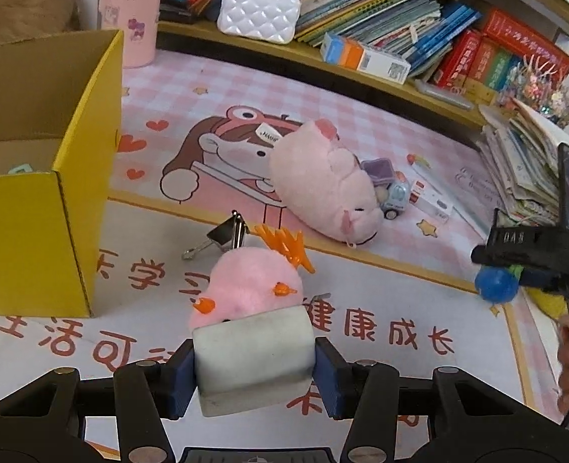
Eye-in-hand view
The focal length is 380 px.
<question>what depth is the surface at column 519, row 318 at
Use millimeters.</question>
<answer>326 mm</answer>
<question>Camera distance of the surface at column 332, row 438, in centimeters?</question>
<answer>20.4 cm</answer>
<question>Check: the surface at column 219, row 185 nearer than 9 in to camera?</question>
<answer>no</answer>
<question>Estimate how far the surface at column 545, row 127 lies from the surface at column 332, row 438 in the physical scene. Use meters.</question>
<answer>0.498 m</answer>
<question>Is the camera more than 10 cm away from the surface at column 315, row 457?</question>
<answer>no</answer>
